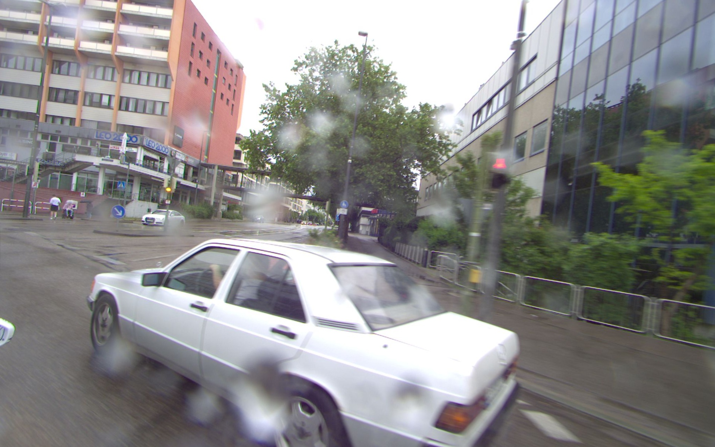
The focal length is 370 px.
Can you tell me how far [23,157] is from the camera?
44.8 meters

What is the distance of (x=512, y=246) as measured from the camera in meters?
11.1

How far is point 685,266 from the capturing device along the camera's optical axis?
27.4 feet

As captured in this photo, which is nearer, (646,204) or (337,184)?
(646,204)

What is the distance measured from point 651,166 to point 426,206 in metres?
43.7

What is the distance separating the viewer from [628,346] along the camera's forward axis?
22.3ft

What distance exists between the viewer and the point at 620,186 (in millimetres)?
8334

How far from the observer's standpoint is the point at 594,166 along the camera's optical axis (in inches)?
340

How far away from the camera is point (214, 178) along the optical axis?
5870 cm

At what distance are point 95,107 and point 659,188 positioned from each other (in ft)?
217

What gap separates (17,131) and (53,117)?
22.8 ft

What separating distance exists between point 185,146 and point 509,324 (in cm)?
5793

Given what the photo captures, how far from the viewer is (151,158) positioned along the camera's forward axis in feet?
155

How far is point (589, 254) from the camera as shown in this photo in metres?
9.24

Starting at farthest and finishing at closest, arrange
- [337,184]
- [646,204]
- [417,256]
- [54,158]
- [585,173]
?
[54,158], [337,184], [417,256], [585,173], [646,204]

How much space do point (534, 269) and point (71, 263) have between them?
39.1 feet

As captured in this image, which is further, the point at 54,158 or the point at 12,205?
the point at 54,158

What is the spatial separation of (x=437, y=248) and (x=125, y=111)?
51208 mm

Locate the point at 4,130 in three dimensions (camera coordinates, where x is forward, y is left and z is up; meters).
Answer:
(44.90, 43.32, 12.12)

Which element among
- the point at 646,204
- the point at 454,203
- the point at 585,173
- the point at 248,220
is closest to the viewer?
the point at 646,204

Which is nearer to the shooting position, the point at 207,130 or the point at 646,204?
the point at 646,204

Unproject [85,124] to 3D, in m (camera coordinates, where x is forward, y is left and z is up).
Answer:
(50.94, 37.92, 14.55)

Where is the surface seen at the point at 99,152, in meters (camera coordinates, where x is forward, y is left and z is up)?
(38.38, 27.06, 8.17)
